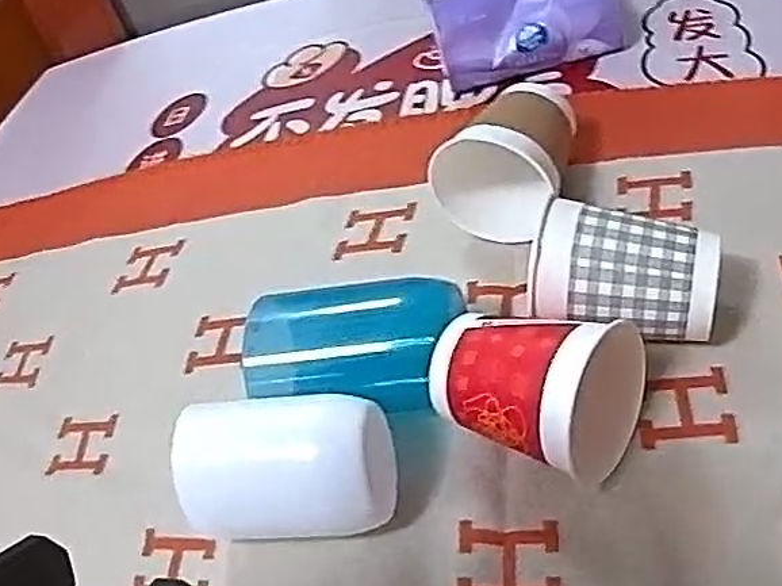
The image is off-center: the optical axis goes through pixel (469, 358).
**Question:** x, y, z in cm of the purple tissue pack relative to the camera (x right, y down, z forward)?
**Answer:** [1.2, -25.4, 56.6]

